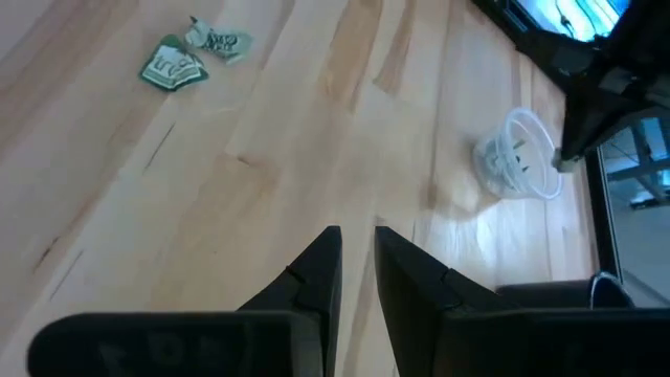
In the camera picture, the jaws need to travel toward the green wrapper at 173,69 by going up.
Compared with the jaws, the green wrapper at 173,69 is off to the left.
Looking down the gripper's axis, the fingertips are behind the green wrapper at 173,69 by 13.3 centimetres.
